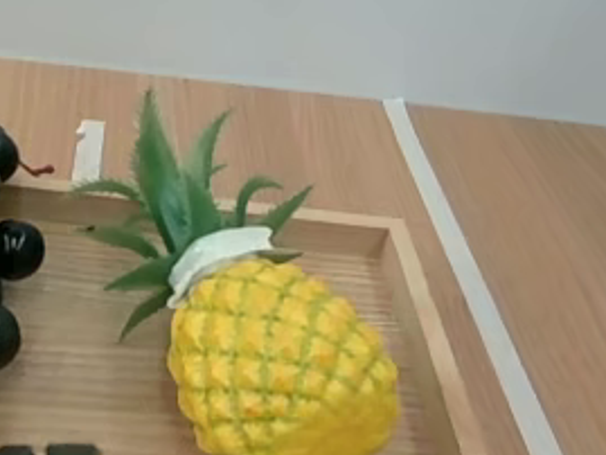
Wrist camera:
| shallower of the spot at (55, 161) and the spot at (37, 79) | the spot at (55, 161) |
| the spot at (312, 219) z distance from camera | 35 cm |
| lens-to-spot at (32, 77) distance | 45 cm |
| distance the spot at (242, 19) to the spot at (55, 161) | 14 cm |
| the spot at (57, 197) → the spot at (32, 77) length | 14 cm |
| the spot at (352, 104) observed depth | 49 cm |
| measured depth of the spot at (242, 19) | 46 cm |
